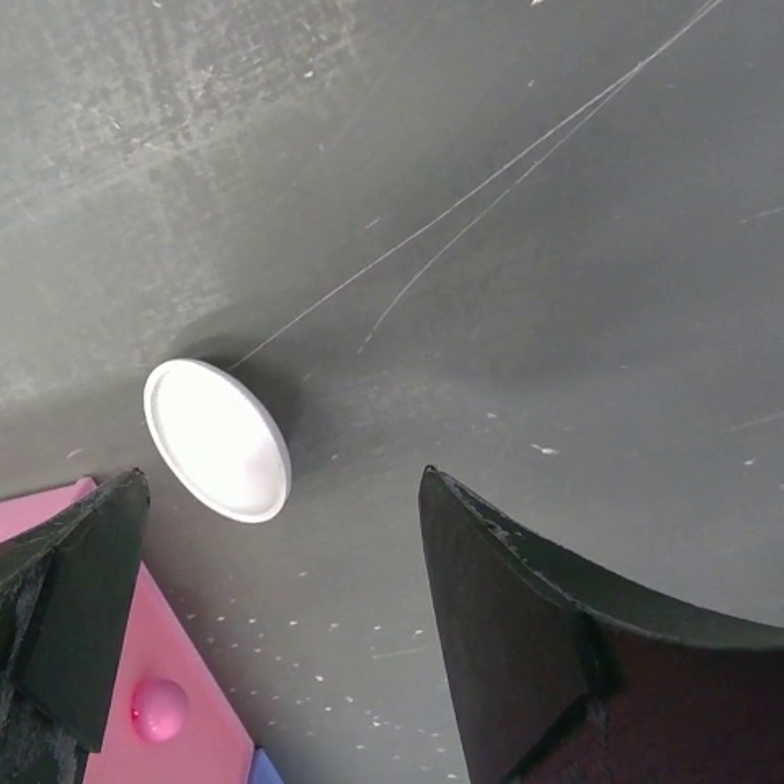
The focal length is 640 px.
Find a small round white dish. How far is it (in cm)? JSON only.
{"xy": [221, 441], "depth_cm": 18.4}
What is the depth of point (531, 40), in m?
0.14
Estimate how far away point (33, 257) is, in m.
0.18
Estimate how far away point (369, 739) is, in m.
0.26
